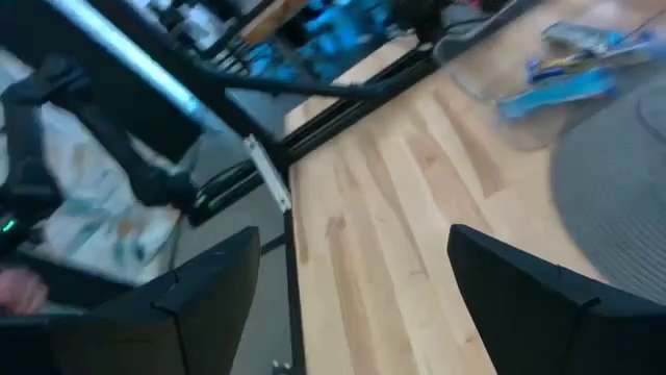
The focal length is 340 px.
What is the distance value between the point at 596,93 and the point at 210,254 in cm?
46.4

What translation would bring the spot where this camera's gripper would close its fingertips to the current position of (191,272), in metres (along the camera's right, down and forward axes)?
(-0.041, 0.000, -0.035)

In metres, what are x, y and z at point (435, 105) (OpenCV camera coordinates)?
(0.168, -0.132, 0.550)

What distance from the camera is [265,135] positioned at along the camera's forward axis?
2.127 feet

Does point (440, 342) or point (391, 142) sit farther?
point (391, 142)

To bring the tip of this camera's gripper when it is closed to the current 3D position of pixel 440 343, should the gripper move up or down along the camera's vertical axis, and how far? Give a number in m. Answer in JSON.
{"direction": "down", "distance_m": 0.143}

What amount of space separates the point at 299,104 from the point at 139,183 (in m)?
0.381

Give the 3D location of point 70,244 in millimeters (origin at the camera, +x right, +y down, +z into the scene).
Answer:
(-1845, 403, 2372)

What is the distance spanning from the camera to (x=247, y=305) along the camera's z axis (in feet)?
0.305

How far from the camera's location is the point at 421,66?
0.600 m

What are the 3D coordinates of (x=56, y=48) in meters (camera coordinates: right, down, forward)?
(-2.086, -1.049, 2.549)

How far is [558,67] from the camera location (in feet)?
1.360

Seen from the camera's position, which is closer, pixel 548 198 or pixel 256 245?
pixel 256 245

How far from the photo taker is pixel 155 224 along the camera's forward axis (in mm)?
2859

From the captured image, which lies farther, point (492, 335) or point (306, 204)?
point (306, 204)

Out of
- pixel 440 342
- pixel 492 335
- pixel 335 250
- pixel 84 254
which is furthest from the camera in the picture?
pixel 84 254

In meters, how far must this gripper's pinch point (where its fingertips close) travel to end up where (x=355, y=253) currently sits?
0.379

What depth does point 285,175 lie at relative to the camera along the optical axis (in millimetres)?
694

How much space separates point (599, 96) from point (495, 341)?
16.92 inches

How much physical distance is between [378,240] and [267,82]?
33.2 cm

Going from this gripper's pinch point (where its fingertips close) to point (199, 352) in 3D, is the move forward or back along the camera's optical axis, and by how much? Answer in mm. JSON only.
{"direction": "back", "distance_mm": 43}

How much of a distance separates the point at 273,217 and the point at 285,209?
1.31 inches

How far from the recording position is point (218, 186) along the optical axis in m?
0.773

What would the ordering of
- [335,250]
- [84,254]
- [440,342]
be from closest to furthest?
[440,342] < [335,250] < [84,254]

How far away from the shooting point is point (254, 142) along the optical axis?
0.635 meters

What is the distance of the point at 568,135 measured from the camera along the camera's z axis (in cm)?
39.0

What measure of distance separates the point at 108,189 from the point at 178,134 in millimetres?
798
